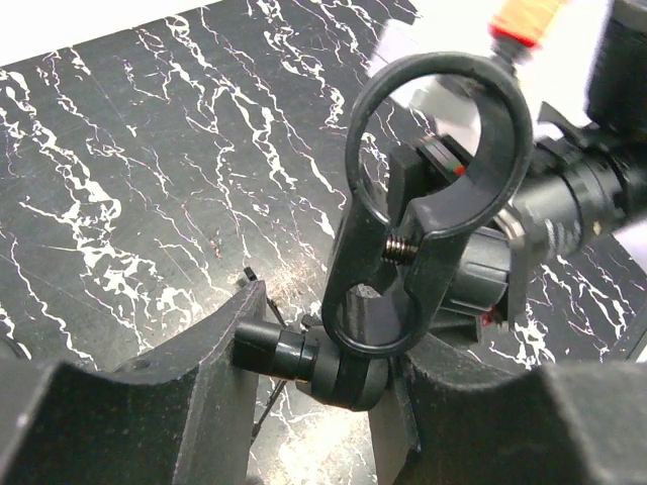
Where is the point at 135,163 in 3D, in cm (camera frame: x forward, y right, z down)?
(43.4, -19.8, -9.1)

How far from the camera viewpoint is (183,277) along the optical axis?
40.7 centimetres

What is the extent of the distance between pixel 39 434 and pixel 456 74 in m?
0.076

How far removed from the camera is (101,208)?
40.7 centimetres

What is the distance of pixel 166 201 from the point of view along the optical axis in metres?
0.429

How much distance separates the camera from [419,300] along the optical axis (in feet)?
0.292

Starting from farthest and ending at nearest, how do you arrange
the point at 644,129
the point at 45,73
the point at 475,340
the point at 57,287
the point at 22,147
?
the point at 45,73, the point at 22,147, the point at 57,287, the point at 475,340, the point at 644,129

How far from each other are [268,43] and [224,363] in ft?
1.827

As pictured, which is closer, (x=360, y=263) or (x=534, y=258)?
(x=360, y=263)

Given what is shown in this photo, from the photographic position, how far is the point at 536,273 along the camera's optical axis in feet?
1.766

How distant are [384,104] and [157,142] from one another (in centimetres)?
31.4

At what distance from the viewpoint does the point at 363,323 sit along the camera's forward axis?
0.098 m

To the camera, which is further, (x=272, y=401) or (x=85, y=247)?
(x=85, y=247)

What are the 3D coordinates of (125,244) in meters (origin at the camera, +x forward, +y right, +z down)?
(0.402, -0.194, -0.002)

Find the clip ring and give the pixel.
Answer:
[438,152]

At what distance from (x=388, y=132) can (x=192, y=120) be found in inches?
10.23

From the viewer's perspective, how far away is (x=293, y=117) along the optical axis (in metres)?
0.513

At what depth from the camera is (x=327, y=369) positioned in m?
0.098
